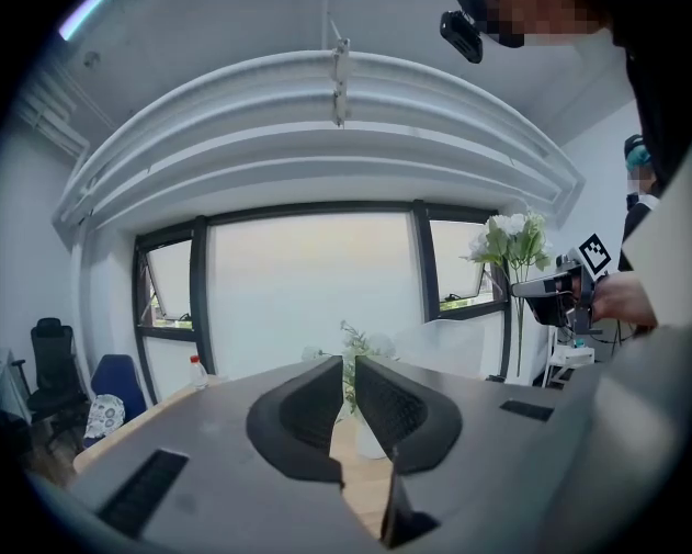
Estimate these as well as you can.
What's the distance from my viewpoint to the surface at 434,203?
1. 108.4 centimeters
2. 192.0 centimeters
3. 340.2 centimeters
1
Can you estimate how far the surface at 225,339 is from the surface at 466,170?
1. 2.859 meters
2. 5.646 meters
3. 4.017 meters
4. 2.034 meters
4
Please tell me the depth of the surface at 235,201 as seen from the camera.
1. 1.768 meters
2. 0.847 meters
2
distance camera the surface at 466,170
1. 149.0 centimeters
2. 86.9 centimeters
2
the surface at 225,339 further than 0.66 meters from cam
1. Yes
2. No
1
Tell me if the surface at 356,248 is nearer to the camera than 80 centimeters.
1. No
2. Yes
1
